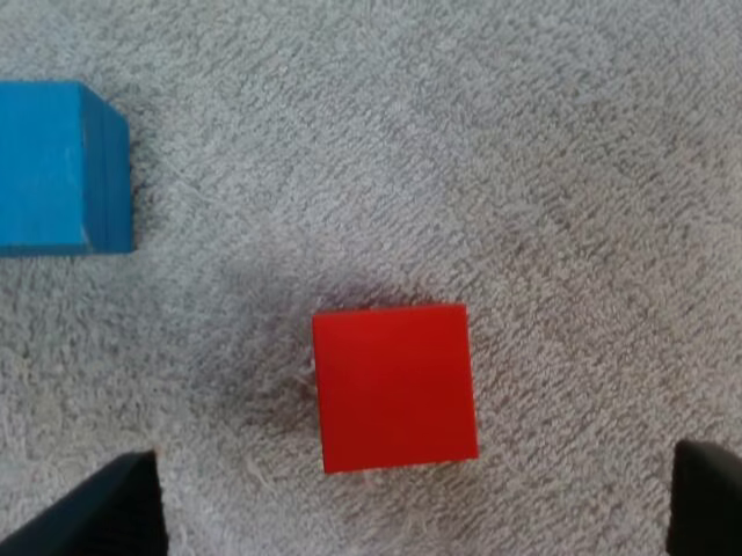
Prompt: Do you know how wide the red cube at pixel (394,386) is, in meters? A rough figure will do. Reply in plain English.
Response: The true width of the red cube at pixel (394,386) is 0.04 metres.

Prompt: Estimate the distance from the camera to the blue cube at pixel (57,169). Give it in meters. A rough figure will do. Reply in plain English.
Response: The camera's distance to the blue cube at pixel (57,169) comes out to 0.16 metres.

